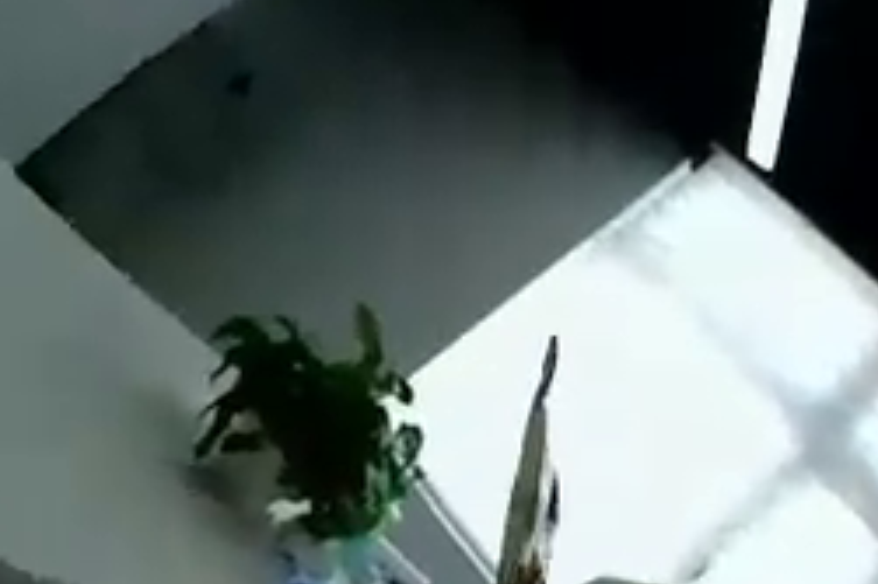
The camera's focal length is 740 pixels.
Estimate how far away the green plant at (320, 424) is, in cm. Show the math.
Real size ~ 30.1 cm
Edge pixels: (202, 434), (394, 418)
Size in the image = sqrt((394 - 202)**2 + (434 - 418)**2) = 193 px
Depth = focal length * real size / size in the image = 740 * 30.1 / 193 = 115.4 cm
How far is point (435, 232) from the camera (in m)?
3.073
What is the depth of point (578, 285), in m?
2.895
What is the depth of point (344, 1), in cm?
381.0
